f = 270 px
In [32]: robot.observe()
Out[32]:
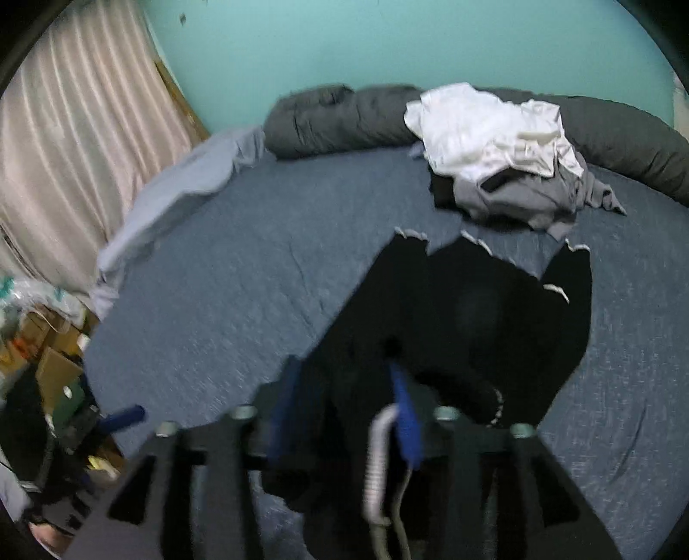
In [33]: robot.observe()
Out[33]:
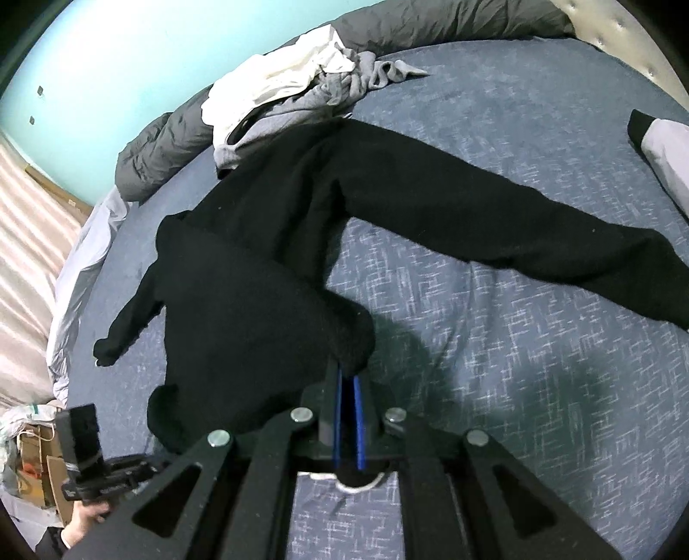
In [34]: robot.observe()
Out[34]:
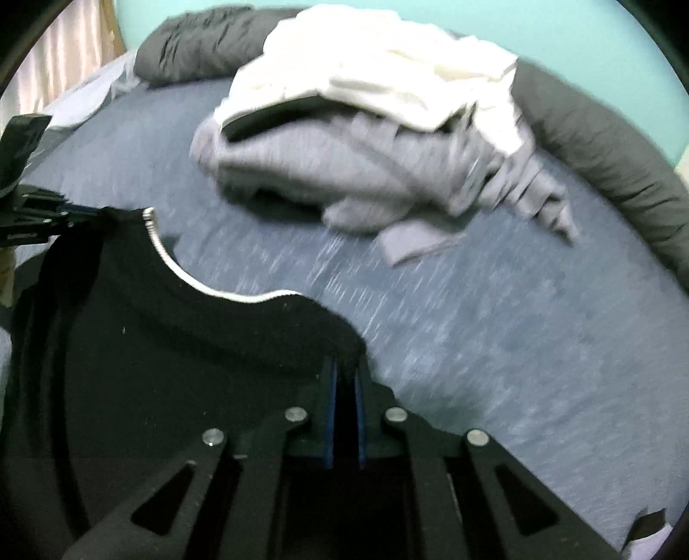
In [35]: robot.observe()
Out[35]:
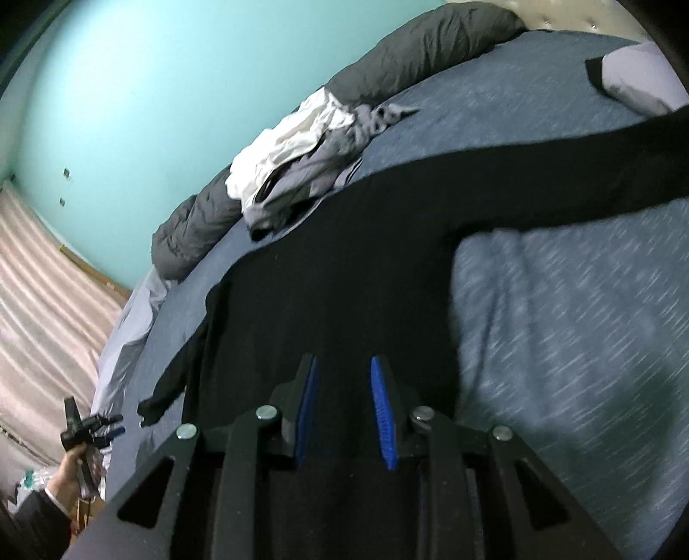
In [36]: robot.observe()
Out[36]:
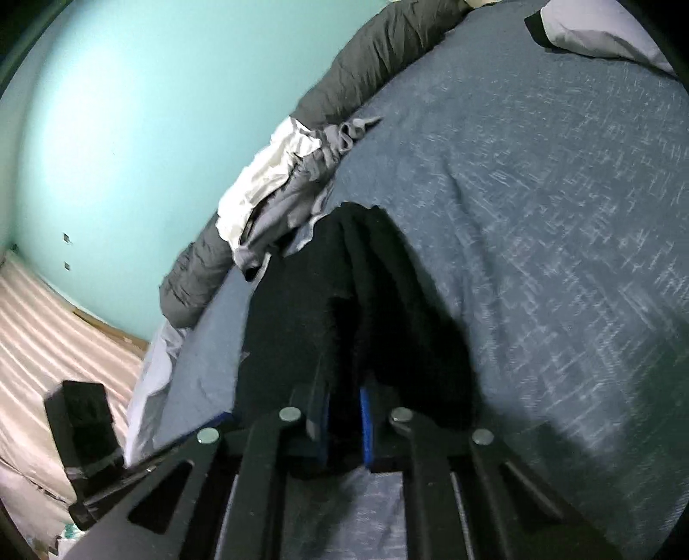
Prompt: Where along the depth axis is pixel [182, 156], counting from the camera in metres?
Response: I'd estimate 0.975 m.

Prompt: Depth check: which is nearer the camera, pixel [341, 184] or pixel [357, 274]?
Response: Pixel [357, 274] is nearer.

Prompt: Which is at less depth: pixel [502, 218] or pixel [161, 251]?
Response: Pixel [502, 218], by the look of it.

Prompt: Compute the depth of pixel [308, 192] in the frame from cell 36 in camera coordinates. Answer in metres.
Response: 0.511 m from the camera.

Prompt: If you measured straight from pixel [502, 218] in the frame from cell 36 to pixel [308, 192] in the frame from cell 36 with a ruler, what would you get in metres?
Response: 0.426 m or so.

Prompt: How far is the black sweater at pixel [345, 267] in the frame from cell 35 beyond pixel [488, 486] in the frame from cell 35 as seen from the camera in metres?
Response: It's 0.229 m deeper.

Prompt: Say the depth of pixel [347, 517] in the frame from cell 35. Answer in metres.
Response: 0.128 m.

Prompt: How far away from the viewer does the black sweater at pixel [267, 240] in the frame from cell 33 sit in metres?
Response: I'd estimate 0.288 m.

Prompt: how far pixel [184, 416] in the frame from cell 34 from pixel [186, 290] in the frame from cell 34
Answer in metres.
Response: Around 0.081 m, point to point.

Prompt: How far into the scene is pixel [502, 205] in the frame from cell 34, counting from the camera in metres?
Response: Approximately 0.264 m.

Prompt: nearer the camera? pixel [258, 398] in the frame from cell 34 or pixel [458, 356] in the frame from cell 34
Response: Pixel [258, 398] in the frame from cell 34 is closer.

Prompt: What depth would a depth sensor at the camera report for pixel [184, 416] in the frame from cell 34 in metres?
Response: It's 0.119 m away.

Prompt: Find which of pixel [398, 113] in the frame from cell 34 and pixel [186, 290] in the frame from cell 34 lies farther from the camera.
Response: Pixel [398, 113] in the frame from cell 34 is the farther one.

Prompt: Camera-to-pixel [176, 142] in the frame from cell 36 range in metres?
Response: 0.926 m, roughly.

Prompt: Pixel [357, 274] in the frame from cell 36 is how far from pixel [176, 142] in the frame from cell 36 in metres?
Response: roughly 1.312 m

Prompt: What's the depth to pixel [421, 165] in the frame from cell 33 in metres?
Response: It's 0.248 m away.

